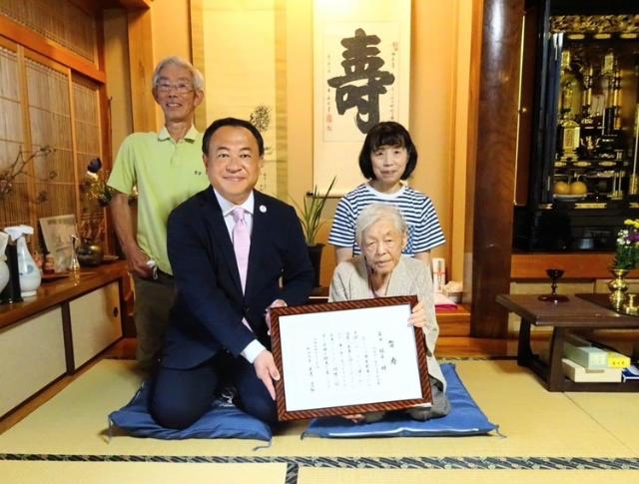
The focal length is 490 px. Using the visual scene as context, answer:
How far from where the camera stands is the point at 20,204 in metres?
2.67

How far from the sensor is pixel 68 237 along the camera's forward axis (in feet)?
9.84

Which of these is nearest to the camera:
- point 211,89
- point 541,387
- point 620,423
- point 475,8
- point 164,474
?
point 164,474

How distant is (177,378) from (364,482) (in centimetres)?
79

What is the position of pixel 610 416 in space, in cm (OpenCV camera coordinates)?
(119, 71, 198)

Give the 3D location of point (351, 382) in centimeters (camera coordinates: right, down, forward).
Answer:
(11, 50, 172)

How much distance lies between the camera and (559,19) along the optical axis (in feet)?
10.7

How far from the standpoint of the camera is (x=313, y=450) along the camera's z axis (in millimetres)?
1716

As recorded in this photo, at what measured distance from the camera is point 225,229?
6.01 feet

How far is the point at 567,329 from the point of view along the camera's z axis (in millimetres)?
2350

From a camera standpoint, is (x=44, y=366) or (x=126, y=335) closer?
(x=44, y=366)

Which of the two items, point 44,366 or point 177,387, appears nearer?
point 177,387

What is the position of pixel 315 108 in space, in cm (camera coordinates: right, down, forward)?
(-3, -102, 370)

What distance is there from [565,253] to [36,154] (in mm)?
3316

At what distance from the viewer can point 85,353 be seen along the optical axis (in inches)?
104

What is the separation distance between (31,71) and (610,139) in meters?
3.76

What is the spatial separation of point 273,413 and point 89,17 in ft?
10.2

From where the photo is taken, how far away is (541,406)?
208 cm

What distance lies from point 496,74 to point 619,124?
1.19 m

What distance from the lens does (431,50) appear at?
3.68 meters

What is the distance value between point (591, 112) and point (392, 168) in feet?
7.09

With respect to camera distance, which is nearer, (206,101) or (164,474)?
(164,474)

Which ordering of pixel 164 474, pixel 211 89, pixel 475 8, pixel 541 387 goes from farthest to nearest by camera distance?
pixel 211 89, pixel 475 8, pixel 541 387, pixel 164 474
